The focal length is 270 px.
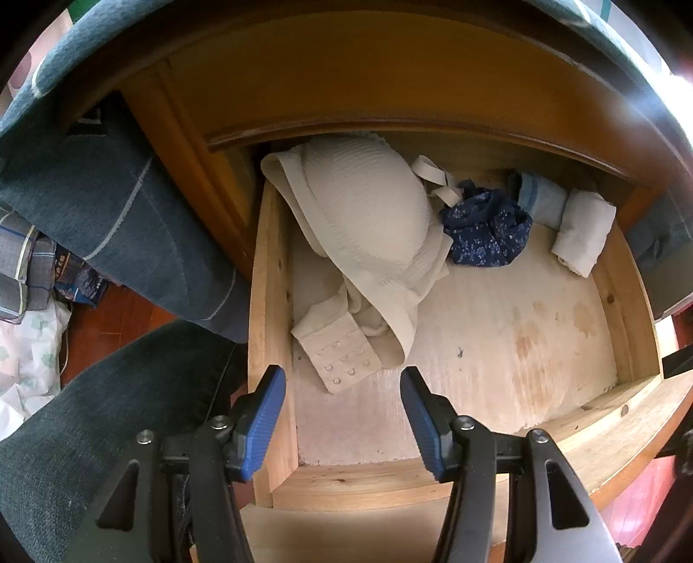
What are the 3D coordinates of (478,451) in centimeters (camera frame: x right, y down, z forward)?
(4.0, 4.4, 6.0)

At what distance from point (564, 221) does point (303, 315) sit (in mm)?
296

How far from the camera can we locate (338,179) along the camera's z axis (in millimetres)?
184

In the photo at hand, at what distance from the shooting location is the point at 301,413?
0.192m

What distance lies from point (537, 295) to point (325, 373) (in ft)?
0.723

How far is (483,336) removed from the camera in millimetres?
206

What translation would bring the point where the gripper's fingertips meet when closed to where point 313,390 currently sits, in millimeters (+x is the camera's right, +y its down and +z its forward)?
(-22, 37, 68)

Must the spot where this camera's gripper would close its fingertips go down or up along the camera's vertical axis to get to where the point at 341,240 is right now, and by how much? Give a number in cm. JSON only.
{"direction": "up", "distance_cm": 7.6}

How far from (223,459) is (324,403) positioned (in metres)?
0.140

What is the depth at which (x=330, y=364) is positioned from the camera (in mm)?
201

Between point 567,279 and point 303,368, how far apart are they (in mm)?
295

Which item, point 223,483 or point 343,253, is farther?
point 343,253

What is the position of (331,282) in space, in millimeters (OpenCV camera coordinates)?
(-8, -14, 229)

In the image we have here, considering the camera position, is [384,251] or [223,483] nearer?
[223,483]

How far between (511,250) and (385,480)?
21.0 cm

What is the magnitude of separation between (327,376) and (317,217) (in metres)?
0.119

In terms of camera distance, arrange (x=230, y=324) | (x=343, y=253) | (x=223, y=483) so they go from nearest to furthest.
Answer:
1. (x=223, y=483)
2. (x=343, y=253)
3. (x=230, y=324)

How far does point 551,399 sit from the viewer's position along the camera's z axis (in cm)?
17.6

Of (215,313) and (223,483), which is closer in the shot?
(223,483)

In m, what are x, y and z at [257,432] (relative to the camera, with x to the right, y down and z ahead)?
(-0.029, 0.045, 0.078)

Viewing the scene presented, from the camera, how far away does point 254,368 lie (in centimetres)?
14.6

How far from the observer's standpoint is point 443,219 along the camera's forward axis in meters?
0.212

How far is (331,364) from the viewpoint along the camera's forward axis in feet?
0.659

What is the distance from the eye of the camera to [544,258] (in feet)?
0.755

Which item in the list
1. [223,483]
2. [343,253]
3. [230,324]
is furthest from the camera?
[230,324]

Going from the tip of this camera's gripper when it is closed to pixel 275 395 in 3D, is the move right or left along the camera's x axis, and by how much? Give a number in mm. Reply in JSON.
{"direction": "left", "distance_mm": 28}

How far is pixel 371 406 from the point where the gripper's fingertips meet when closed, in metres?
0.081
